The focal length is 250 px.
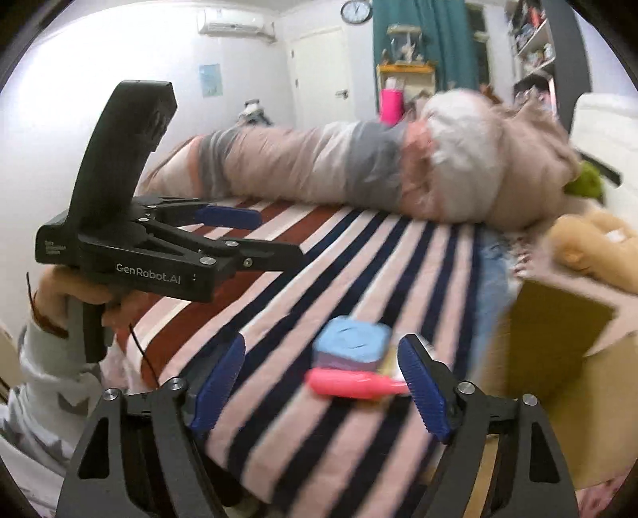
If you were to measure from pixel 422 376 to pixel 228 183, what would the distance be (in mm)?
872

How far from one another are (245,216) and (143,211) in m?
0.098

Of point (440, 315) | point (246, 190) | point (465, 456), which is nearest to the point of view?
point (465, 456)

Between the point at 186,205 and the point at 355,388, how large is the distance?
245 millimetres

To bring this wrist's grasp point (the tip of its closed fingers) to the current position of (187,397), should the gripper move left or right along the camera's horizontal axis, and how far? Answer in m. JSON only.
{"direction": "left", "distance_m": 0.050}

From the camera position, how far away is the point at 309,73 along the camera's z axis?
100.55 inches

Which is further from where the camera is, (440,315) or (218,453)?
(440,315)

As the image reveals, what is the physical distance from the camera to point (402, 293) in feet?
1.343

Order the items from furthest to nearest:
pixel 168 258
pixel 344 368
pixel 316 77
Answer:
1. pixel 316 77
2. pixel 344 368
3. pixel 168 258

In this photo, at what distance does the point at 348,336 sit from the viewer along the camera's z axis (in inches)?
12.13

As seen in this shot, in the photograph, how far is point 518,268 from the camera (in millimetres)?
411

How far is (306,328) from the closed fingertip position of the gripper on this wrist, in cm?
24.6

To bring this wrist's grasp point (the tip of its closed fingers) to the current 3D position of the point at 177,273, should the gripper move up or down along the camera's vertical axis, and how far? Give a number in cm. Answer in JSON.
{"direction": "up", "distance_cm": 3.6}

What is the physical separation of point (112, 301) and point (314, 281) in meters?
0.360

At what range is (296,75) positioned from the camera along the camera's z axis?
2653 mm

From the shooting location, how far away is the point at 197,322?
38.9 centimetres

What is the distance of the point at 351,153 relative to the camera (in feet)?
1.911

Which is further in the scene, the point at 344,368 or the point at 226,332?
the point at 226,332

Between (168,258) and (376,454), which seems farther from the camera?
(376,454)

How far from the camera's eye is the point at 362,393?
244 millimetres

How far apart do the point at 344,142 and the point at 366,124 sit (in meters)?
0.120

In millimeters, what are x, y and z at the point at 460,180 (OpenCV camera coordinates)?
(321, -208, 465)

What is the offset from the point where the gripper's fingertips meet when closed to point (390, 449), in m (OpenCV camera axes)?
(0.078, 0.160, 0.083)

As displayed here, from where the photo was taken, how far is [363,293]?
16.52 inches

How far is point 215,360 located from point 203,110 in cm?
281.7

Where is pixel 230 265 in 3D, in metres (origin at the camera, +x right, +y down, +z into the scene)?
(-0.045, -0.003, 0.119)

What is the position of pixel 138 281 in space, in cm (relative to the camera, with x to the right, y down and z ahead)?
(-8.7, 0.5, 9.5)
